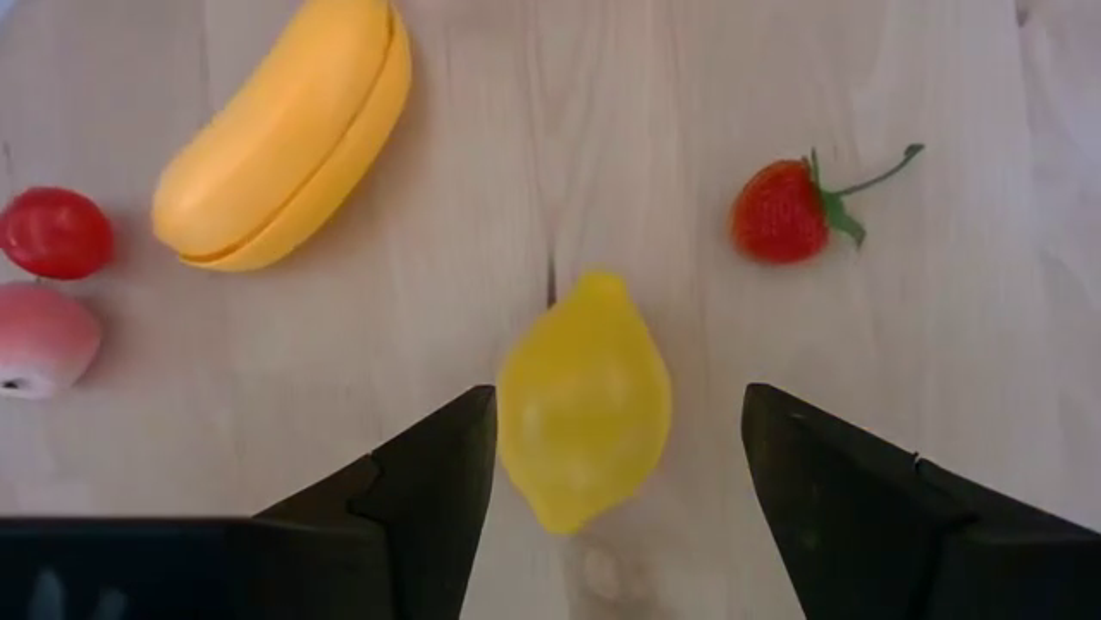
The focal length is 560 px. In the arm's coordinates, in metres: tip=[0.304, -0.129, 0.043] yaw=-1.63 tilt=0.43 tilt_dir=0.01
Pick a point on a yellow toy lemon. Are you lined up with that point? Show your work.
Yellow toy lemon: pixel (582, 400)
Going straight down, the gripper lands at: (605, 409)
Offset right in the picture ≈ -0.005 m
Offset up in the picture ≈ 0.002 m
Picture right, in the arm's axes = (cos(yaw), sin(yaw)) = (cos(-1.63), sin(-1.63)) = (-0.059, -0.998)
Picture up, in the arm's axes = (-sin(yaw), cos(yaw)) = (0.998, -0.059)
Move = offset right * picture right + offset up * picture up = -0.005 * (-0.059, -0.998) + 0.002 * (0.998, -0.059) = (0.002, 0.005) m
New position = tip + move = (0.304, -0.129) + (0.002, 0.005) = (0.306, -0.124) m
Distance to move = sqrt(0.002^2 + 0.005^2) = 0.005 m
Lined up (within 0.02 m)? 0.005 < 0.02, so yes
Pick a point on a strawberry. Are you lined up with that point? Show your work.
Strawberry: pixel (783, 210)
Going straight down, the gripper lands at: (605, 409)
Offset right in the picture ≈ 0.046 m
Offset up in the picture ≈ 0.048 m
Picture right, in the arm's axes = (cos(yaw), sin(yaw)) = (cos(-1.63), sin(-1.63)) = (-0.059, -0.998)
Picture up, in the arm's axes = (-sin(yaw), cos(yaw)) = (0.998, -0.059)
Move = offset right * picture right + offset up * picture up = 0.046 * (-0.059, -0.998) + 0.048 * (0.998, -0.059) = (0.045, -0.049) m
New position = tip + move = (0.304, -0.129) + (0.045, -0.049) = (0.349, -0.178) m
Distance to move = sqrt(0.045^2 + (-0.049)^2) = 0.067 m
Lined up (within 0.02 m)? 0.067 >= 0.02, so no
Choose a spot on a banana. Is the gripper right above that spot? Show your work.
Banana: pixel (284, 130)
Going straight down, the gripper lands at: (605, 409)
Offset right in the picture ≈ -0.076 m
Offset up in the picture ≈ 0.065 m
Picture right, in the arm's axes = (cos(yaw), sin(yaw)) = (cos(-1.63), sin(-1.63)) = (-0.059, -0.998)
Picture up, in the arm's axes = (-sin(yaw), cos(yaw)) = (0.998, -0.059)
Move = offset right * picture right + offset up * picture up = -0.076 * (-0.059, -0.998) + 0.065 * (0.998, -0.059) = (0.069, 0.072) m
New position = tip + move = (0.304, -0.129) + (0.069, 0.072) = (0.373, -0.057) m
Distance to move = sqrt(0.069^2 + 0.072^2) = 0.100 m
Lined up (within 0.02 m)? 0.100 >= 0.02, so no
